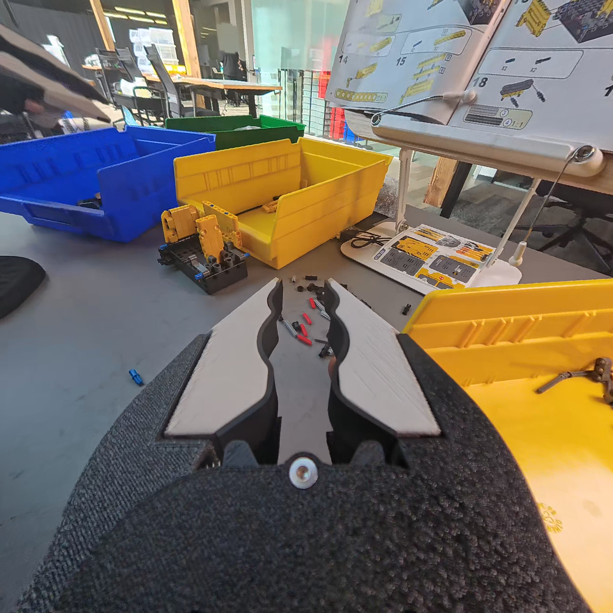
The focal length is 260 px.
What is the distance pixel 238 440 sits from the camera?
0.197ft

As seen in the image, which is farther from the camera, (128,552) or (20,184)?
(20,184)

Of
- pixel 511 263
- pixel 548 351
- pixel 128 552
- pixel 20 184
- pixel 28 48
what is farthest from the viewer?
pixel 20 184

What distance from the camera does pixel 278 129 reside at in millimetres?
617

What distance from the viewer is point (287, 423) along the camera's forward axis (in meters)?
0.199

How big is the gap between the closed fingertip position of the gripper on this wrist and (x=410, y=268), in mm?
252

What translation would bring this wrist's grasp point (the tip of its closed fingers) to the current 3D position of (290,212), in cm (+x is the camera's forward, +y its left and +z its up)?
(14.8, 1.8, 9.6)

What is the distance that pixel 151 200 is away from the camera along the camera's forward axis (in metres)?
0.403

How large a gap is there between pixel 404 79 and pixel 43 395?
0.446 metres

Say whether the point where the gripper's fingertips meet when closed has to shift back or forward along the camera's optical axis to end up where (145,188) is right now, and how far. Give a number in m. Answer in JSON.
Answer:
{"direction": "forward", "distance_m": 0.231}

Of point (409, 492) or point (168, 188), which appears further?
point (168, 188)

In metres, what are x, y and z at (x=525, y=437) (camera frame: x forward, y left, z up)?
(0.195, -0.166, -0.099)

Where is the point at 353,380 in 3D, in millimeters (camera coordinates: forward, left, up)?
(76, -14, -22)

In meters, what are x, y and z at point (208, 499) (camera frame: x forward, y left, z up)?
(0.048, 0.018, -0.036)

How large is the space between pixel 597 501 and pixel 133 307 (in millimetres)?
417

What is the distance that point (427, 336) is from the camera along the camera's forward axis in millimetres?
182

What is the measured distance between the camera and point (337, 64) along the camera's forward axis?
0.327 metres

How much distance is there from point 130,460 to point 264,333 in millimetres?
51

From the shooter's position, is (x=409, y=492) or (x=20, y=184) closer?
(x=409, y=492)

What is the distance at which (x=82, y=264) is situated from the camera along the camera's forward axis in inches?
13.47

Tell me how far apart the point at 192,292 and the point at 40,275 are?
7.29 inches

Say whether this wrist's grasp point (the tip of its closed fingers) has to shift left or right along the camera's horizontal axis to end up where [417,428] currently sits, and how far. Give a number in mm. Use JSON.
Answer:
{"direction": "right", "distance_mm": 28}

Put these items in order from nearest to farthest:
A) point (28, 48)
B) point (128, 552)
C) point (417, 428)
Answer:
point (128, 552), point (417, 428), point (28, 48)

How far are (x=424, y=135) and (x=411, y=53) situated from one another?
8.5 cm

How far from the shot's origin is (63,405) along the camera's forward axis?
0.660ft

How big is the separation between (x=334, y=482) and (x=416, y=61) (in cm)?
36.7

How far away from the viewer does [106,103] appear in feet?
1.143
